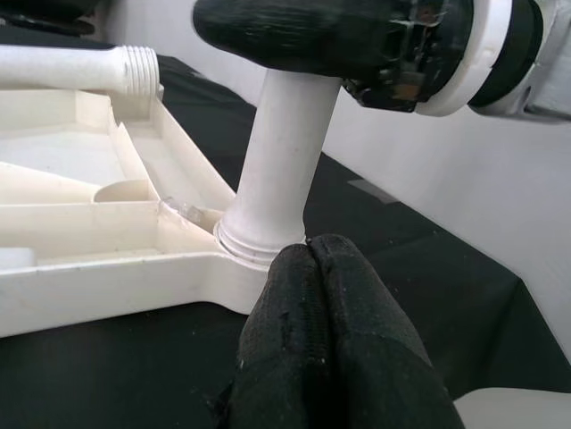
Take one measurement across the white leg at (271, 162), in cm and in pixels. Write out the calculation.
Physical size ≈ 3.5 cm
Opposite edges: (247, 154), (312, 176)
Size in the image = sqrt((312 - 247)^2 + (176 - 154)^2) = 69 px
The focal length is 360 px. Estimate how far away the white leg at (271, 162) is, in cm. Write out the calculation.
Depth = focal length * physical size / size in the image = 360 * 3.5 / 69 = 18.3 cm
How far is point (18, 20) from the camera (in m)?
0.967
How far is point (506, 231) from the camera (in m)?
0.361
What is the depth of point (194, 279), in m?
0.195
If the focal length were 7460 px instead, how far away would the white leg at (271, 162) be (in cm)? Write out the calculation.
Depth = focal length * physical size / size in the image = 7460 * 3.5 / 69 = 378.4 cm
